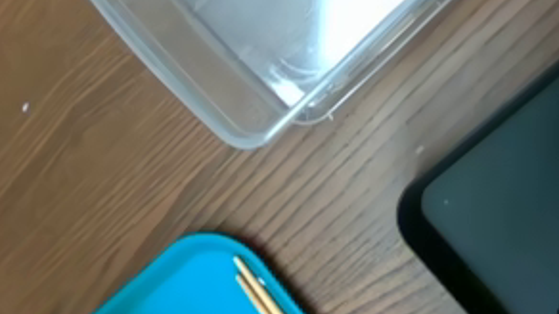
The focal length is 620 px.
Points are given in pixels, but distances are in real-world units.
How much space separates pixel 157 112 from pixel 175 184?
0.054 metres

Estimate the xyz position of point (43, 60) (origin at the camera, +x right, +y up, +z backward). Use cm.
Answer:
(-18.4, 7.5, -46.9)

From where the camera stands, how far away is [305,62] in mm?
406

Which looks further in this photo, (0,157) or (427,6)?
(0,157)

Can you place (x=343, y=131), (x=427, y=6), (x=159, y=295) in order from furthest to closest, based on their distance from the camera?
1. (x=159, y=295)
2. (x=343, y=131)
3. (x=427, y=6)

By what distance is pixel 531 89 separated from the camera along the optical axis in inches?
14.54

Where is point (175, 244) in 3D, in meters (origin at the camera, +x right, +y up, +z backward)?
(-0.073, -0.059, -0.437)

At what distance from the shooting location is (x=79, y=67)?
1.510ft

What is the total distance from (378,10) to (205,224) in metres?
0.188

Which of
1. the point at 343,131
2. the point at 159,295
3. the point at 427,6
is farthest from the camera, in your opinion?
the point at 159,295

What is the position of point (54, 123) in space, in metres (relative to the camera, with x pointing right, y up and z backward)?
(-0.174, 0.026, -0.472)

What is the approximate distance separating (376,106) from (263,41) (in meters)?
0.086

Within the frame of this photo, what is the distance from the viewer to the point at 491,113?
0.378m

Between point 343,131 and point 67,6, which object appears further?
point 67,6

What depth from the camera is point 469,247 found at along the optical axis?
39.1cm

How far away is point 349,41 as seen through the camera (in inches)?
15.59

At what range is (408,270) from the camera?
1.325ft

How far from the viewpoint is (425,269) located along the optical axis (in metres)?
0.401

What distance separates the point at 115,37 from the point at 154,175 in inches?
4.15

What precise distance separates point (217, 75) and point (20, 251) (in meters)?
0.225

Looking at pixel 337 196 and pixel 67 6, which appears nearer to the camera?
pixel 337 196

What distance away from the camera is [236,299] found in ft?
1.434

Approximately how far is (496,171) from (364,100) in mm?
90
